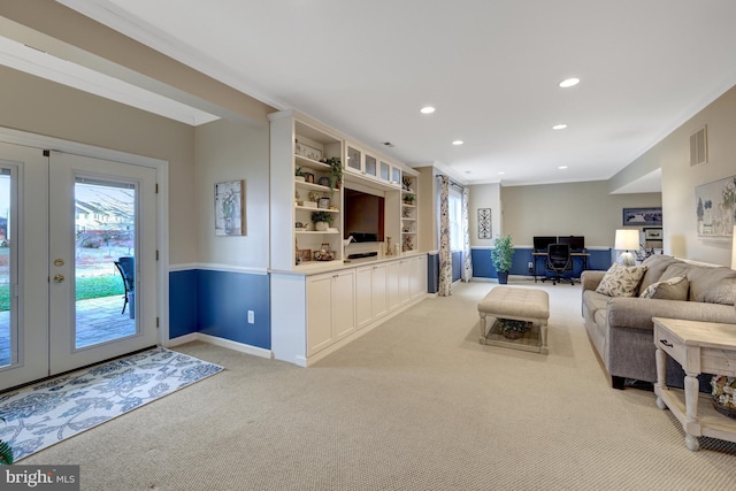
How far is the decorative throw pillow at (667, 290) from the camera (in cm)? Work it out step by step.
Opposite edges: (640, 294), (688, 297)
Actual size ~ 37.6 cm
Apparent size = sqrt((688 - 640)**2 + (297 - 294)**2) = 48 px
Focal length ~ 320 px
Distance = focal length * actual size / apparent size = 320 * 37.6 / 48 = 250.7 cm
